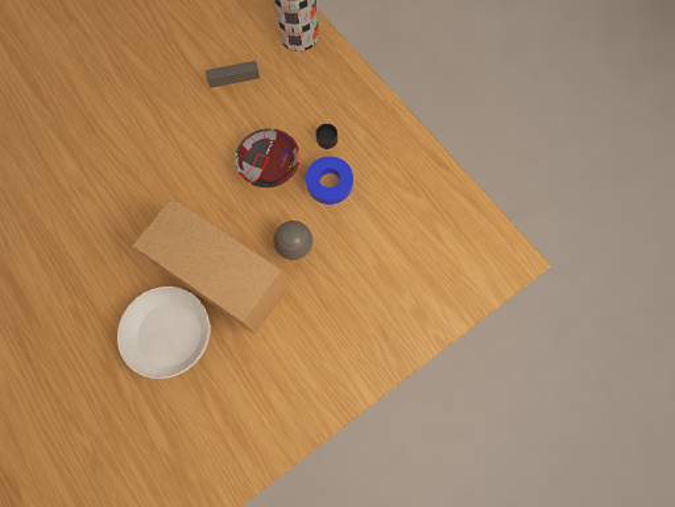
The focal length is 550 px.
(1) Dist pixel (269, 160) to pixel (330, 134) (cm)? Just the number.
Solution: 10.4
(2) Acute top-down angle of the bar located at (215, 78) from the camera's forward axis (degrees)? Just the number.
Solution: 83
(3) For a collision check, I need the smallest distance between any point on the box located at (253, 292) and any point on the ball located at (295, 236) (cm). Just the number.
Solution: 2.7
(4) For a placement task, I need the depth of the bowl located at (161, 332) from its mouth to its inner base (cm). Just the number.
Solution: 2.5
